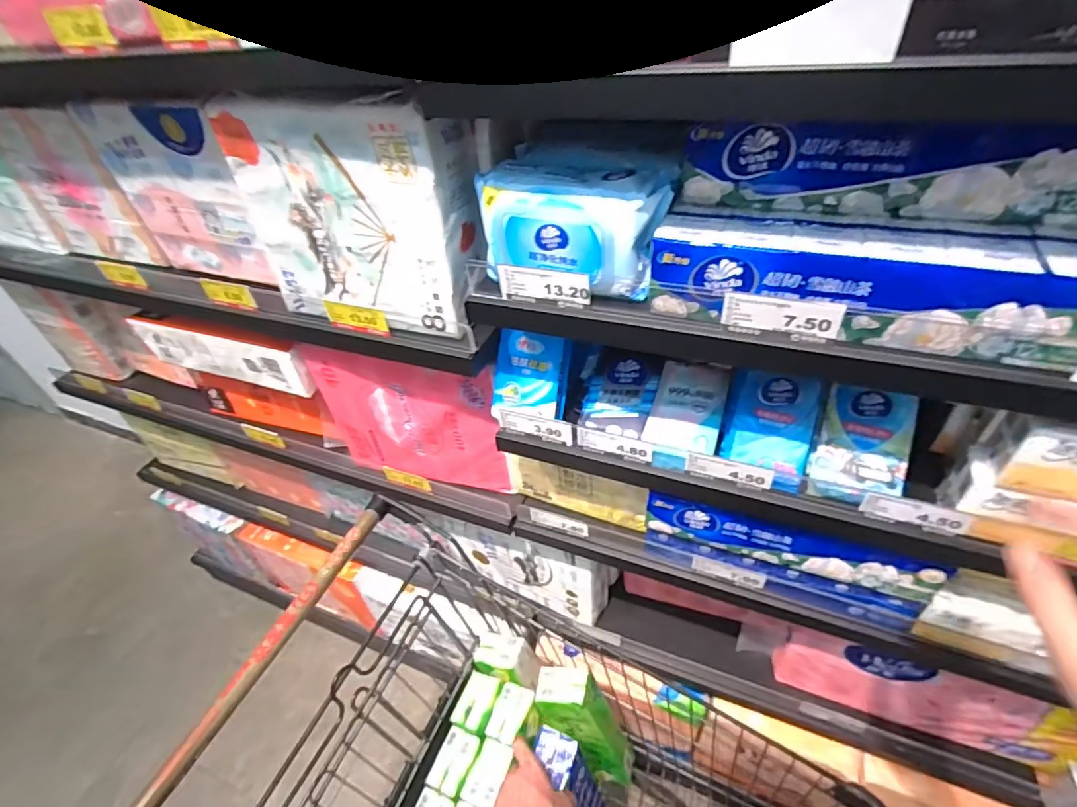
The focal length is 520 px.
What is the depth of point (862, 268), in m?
0.39
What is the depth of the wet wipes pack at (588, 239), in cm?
49.6
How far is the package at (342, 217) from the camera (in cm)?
59.1
